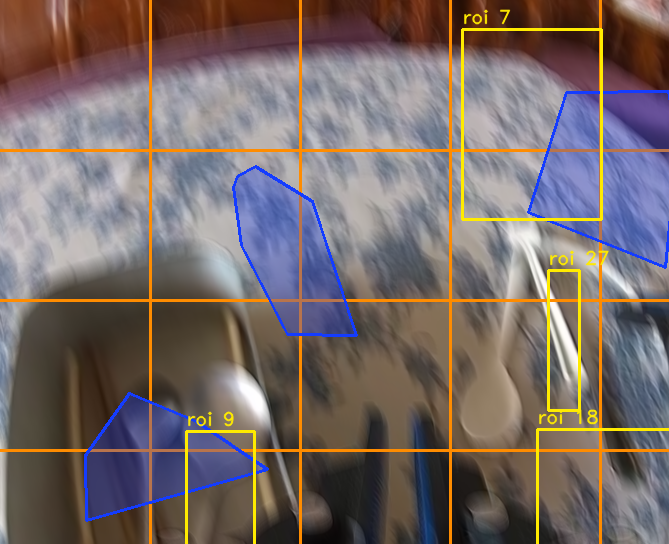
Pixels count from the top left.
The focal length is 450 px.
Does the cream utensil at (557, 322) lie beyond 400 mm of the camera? No
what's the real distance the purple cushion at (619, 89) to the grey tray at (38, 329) Roughly 1251 mm
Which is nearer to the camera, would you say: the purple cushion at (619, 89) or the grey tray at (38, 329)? The grey tray
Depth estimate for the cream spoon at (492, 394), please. Roughly 218 mm
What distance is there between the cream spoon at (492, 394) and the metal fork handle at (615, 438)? Roughly 79 mm
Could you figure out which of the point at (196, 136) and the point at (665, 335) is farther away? The point at (196, 136)
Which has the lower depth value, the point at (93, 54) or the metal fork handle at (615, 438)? The metal fork handle at (615, 438)
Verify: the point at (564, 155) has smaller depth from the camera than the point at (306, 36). Yes
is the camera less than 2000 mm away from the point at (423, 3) Yes
